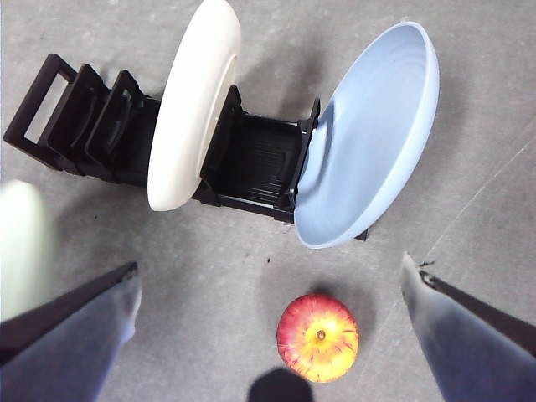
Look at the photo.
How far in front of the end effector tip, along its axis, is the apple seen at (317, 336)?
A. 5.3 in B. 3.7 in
A. 5.3 in
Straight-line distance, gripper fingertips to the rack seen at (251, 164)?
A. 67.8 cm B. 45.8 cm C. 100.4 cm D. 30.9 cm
D. 30.9 cm
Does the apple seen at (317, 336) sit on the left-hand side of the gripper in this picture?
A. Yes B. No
B. No
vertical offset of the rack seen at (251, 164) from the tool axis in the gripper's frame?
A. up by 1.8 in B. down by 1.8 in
B. down by 1.8 in
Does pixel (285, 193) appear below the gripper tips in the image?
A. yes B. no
B. no
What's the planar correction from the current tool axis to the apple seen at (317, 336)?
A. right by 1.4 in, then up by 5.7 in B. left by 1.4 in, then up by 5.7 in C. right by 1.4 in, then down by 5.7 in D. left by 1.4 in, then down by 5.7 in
C. right by 1.4 in, then down by 5.7 in
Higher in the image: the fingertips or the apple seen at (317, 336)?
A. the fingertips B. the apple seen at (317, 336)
A. the fingertips
